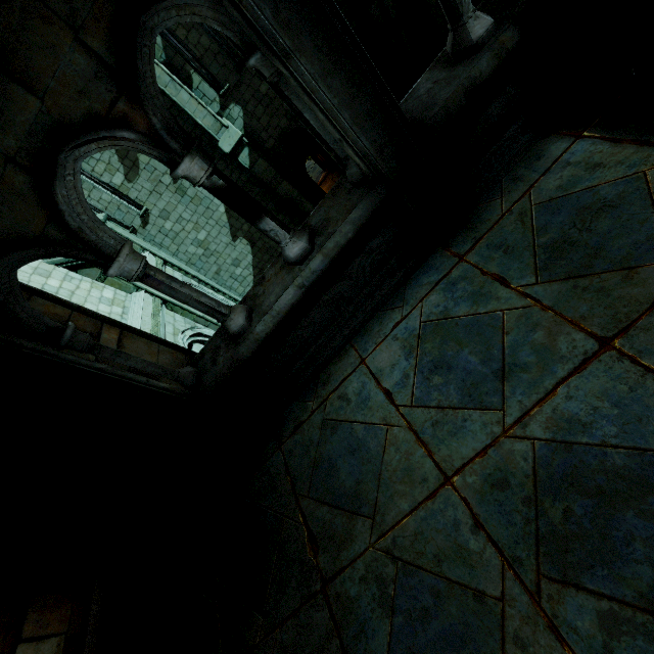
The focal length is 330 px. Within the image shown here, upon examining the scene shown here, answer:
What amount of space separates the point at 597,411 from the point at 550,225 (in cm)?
150

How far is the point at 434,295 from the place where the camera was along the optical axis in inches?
123

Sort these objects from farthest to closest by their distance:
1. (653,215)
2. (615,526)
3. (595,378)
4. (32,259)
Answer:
(32,259) > (653,215) > (595,378) > (615,526)

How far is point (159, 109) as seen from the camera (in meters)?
2.18

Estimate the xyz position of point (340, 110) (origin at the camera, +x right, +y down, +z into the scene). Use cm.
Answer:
(10, -153, 232)

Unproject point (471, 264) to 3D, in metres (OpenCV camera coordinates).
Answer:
(1.32, -0.57, 2.99)

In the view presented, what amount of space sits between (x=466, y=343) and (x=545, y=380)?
0.63 meters

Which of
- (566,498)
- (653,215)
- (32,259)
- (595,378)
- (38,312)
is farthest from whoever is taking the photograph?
(38,312)

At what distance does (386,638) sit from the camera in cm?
220

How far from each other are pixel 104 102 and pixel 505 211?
317 cm

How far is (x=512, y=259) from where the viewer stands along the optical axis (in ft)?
8.98

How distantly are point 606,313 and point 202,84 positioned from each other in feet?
43.5

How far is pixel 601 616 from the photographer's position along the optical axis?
63.7 inches

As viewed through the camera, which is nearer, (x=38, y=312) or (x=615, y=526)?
(x=615, y=526)

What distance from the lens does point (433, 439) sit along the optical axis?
2543mm

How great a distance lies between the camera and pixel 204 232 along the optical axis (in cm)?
1338

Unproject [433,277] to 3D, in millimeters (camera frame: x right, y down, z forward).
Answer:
(1050, -487, 3215)

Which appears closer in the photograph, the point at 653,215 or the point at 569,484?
the point at 569,484

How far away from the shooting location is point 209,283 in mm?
14125

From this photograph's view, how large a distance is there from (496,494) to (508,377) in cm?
79

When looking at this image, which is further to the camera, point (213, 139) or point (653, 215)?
point (213, 139)

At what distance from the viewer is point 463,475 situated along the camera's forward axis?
2297 millimetres

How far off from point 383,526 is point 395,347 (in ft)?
4.92
